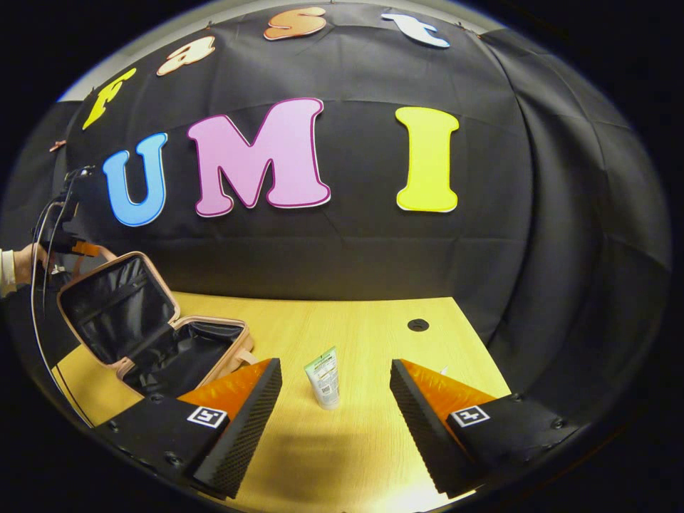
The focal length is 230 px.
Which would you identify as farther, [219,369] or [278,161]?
[278,161]

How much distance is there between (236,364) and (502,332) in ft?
2.788

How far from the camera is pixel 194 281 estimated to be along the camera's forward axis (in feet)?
2.166

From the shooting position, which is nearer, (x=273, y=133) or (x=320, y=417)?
(x=320, y=417)

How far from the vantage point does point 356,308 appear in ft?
2.100

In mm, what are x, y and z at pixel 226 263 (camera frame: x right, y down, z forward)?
(-335, 23, 608)

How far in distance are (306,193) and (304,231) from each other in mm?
110

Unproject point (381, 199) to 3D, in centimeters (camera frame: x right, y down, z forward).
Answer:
(9.5, -15.5, 52.5)

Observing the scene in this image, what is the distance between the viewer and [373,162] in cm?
48.8

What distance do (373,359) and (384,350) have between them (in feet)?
0.126

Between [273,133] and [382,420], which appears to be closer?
[382,420]

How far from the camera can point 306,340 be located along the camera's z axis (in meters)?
0.505

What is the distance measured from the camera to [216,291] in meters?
0.681

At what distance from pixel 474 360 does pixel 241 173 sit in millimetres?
716

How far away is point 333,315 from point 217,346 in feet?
1.051

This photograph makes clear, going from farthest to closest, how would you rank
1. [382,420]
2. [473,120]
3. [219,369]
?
[473,120]
[219,369]
[382,420]

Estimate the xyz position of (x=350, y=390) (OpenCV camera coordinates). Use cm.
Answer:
(1.8, 27.3, 34.6)

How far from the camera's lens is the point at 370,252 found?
0.587 meters

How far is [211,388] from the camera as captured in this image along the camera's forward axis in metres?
0.086

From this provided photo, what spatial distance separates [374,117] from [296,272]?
50.5 centimetres

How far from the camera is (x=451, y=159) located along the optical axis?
483 millimetres

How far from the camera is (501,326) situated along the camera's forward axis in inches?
25.69

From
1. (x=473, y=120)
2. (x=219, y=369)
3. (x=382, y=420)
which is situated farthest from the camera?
(x=473, y=120)
